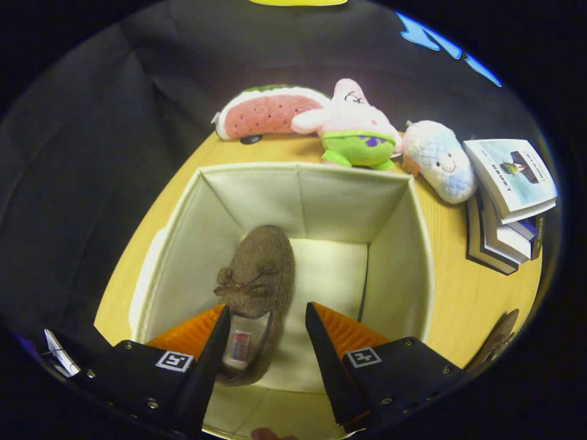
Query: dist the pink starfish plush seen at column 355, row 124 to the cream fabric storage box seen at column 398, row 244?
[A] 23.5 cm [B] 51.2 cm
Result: [A] 23.5 cm
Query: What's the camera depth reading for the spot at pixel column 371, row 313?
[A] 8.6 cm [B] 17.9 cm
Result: [B] 17.9 cm
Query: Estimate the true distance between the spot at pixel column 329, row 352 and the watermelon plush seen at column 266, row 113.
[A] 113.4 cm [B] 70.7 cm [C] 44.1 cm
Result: [C] 44.1 cm
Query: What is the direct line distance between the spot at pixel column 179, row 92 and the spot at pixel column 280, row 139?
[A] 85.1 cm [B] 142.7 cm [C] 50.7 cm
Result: [C] 50.7 cm
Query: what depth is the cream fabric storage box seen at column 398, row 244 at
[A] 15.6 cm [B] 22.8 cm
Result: [A] 15.6 cm
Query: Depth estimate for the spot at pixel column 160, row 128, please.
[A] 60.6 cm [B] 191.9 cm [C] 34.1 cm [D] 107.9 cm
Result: [A] 60.6 cm
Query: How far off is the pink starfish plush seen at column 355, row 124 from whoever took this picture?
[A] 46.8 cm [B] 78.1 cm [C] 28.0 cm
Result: [C] 28.0 cm
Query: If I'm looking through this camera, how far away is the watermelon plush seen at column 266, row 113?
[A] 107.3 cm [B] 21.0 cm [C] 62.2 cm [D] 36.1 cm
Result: [D] 36.1 cm
